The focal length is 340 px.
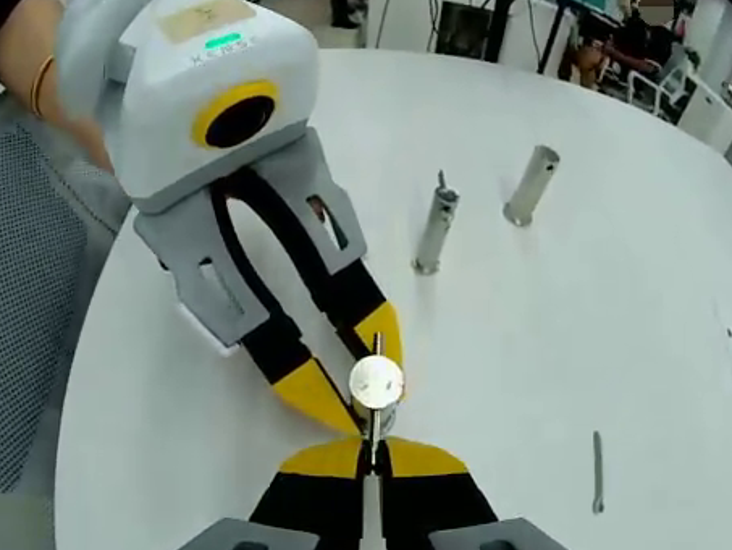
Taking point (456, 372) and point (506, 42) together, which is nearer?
point (456, 372)

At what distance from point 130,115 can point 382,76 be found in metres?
0.392

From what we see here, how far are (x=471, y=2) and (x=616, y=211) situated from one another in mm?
1891

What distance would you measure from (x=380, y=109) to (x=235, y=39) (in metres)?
0.295

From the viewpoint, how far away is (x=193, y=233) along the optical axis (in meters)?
0.115

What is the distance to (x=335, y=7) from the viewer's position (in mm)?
2585

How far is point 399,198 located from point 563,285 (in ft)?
0.453

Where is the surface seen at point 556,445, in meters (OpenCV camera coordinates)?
(0.110, 0.096, 0.156)

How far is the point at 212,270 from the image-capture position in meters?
0.122

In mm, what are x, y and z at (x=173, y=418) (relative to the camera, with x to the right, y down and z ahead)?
(-106, 79, 155)

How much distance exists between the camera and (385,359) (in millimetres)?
123

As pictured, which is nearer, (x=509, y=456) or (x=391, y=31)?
(x=509, y=456)

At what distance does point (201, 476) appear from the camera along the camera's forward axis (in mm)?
140

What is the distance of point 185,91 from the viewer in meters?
0.063

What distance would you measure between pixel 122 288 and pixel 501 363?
25.7 centimetres

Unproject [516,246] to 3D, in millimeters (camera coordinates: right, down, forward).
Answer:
(110, -21, 234)

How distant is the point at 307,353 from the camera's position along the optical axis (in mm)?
129

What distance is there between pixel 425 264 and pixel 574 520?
18.5cm

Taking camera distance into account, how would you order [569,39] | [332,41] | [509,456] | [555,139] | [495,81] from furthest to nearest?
[332,41]
[569,39]
[495,81]
[555,139]
[509,456]

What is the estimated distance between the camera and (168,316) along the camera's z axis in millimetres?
190

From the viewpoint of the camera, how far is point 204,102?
0.069m

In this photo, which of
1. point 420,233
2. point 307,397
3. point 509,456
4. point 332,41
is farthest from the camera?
point 332,41

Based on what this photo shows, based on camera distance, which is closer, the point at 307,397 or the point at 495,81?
the point at 307,397
